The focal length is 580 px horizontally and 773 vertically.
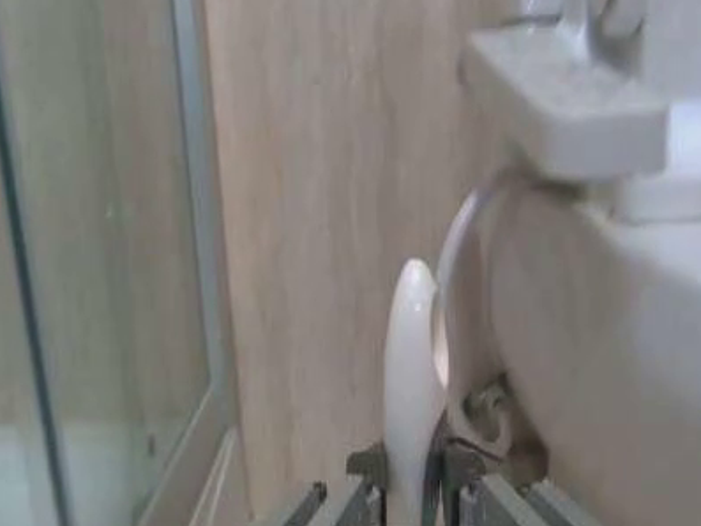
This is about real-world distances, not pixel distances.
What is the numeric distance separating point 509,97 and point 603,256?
4.20 inches

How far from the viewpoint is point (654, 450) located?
1.072 feet

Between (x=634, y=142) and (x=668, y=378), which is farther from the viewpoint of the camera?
(x=668, y=378)

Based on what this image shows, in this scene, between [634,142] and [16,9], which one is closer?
[634,142]

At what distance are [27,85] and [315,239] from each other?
1.177ft

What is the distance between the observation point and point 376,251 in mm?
747

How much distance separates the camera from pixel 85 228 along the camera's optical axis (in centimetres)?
54.4

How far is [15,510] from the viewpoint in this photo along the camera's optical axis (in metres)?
0.409

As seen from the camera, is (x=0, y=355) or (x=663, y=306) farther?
(x=0, y=355)

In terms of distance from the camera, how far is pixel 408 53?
70.8cm

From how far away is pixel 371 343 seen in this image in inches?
30.21

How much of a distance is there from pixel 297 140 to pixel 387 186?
0.394 feet

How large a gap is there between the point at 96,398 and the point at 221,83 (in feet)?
1.035

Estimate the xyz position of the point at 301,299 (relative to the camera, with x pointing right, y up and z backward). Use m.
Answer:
(-0.065, -0.034, -0.743)

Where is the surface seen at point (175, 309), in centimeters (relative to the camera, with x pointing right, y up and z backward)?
(-21.5, -4.3, -71.8)

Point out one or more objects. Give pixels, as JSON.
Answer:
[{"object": "toilet brush", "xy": [410, 390]}]

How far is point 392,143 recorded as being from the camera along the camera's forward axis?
0.723 metres

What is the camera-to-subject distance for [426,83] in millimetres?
713
